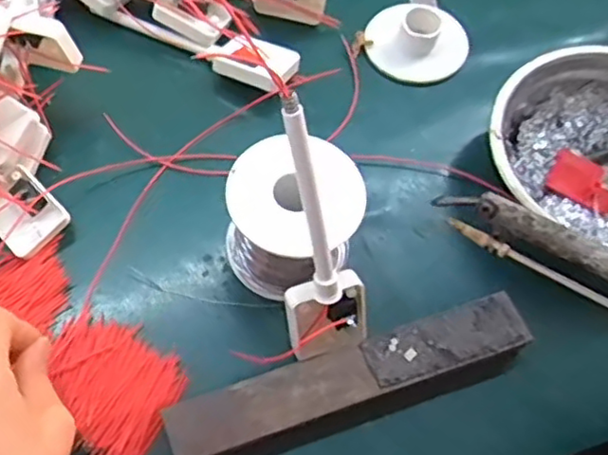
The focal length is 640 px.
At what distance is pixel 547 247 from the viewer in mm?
317

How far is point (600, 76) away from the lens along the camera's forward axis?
41.0 cm

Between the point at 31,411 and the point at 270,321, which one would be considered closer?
the point at 31,411

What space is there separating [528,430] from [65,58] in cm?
31.4

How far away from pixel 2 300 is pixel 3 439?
12.5cm

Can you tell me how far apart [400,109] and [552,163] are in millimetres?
91

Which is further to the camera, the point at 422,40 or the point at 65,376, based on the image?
the point at 422,40

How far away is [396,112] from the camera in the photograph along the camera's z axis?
0.422 m

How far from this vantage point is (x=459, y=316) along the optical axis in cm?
34.9

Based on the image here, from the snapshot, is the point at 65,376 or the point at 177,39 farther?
the point at 177,39

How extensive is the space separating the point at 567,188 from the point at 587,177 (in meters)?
0.015

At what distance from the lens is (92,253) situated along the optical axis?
1.208 feet

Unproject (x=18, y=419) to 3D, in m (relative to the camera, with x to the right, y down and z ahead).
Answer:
(-0.109, 0.073, 0.232)

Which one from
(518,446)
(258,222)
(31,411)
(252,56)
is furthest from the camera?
(252,56)

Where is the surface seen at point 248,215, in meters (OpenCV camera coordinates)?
(-0.028, -0.006, 0.308)

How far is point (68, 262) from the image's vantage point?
364 mm

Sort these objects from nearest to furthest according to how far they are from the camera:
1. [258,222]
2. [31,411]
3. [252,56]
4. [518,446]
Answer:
[31,411] < [258,222] < [518,446] < [252,56]

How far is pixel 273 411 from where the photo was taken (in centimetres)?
32.1

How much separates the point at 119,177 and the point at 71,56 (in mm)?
78

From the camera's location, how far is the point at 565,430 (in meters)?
0.351

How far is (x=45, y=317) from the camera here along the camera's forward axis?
0.334m

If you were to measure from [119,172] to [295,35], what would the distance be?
16.6 cm

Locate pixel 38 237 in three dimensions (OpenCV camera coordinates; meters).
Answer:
(-0.151, 0.006, 0.342)
